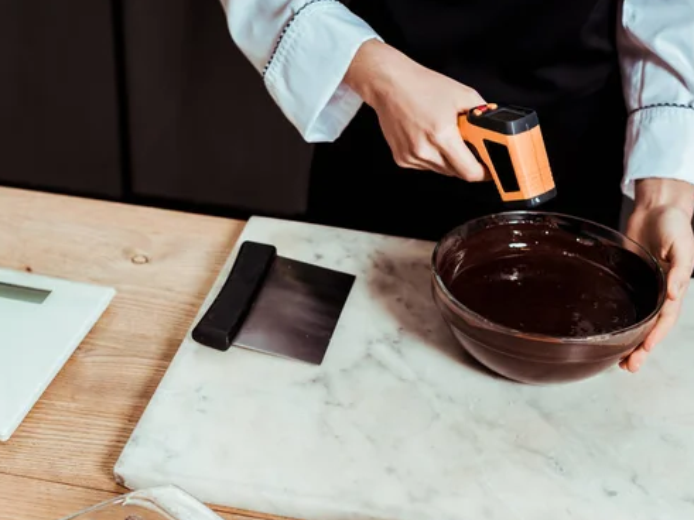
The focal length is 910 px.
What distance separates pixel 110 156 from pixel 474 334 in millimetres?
1224

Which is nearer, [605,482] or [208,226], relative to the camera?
[605,482]

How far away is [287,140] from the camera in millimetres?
1701

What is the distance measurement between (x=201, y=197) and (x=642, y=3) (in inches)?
40.9

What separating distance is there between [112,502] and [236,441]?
0.17 metres

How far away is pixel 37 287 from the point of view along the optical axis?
0.91m

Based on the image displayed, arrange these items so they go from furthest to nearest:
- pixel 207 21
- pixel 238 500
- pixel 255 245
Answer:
1. pixel 207 21
2. pixel 255 245
3. pixel 238 500

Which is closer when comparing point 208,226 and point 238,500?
point 238,500

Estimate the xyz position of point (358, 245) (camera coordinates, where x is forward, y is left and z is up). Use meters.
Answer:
(1.01, -0.01, 0.02)

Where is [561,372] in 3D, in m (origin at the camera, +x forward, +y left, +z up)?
(0.76, -0.18, -0.09)

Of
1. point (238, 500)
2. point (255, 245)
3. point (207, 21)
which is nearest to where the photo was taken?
point (238, 500)

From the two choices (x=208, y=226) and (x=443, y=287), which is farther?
(x=208, y=226)

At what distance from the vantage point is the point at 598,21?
3.46 feet

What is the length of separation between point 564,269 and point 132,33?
3.60ft

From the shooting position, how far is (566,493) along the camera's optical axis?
0.72m

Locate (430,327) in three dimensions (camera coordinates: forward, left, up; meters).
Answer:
(0.89, -0.08, -0.07)

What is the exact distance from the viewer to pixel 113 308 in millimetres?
908

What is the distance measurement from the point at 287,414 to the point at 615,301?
31 cm

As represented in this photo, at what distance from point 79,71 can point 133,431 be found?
1.14 metres

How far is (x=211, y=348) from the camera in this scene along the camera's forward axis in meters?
0.84

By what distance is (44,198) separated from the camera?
107cm

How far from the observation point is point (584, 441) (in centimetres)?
76

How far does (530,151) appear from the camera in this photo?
0.77m
